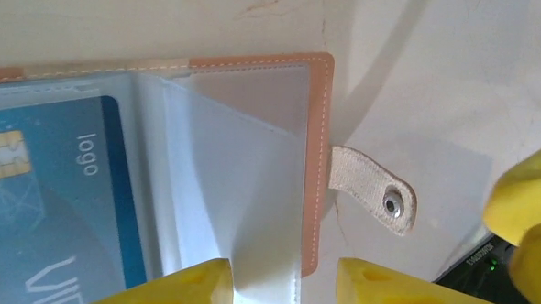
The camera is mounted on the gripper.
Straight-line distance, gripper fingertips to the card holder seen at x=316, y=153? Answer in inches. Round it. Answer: 3 in
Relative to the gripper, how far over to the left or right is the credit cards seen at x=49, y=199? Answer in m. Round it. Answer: 0.06 m left
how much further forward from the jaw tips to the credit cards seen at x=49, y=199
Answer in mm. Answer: 6 mm
